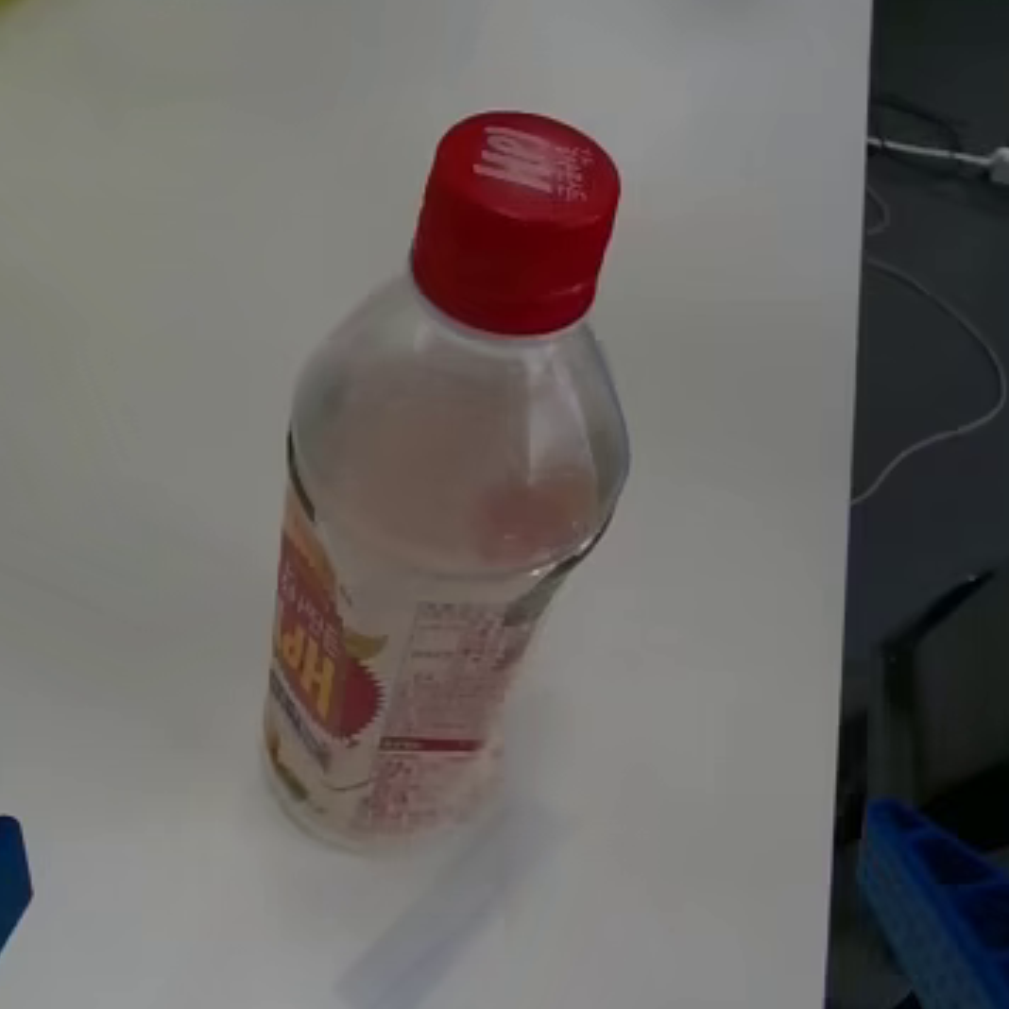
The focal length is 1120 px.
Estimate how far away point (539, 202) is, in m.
0.168
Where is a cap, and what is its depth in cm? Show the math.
Location: (517, 213)
Edges: (487, 334), (542, 116)
Size in the image = sqrt((542 - 487)^2 + (334 - 116)^2) = 225 px
True size: about 3.6 cm
Distance from the camera = focal length * true size / size in the image = 1120 * 3.6 / 225 = 17.9 cm
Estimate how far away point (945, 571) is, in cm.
151.5
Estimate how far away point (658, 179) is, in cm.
54.1
